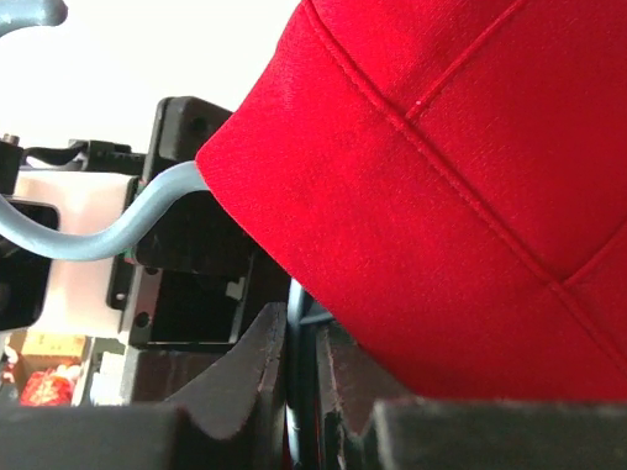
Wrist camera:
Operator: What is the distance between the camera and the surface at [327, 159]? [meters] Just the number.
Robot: 0.10
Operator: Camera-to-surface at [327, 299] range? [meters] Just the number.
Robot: 0.11
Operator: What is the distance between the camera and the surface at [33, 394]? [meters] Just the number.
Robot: 3.86
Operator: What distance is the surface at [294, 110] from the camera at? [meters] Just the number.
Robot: 0.10
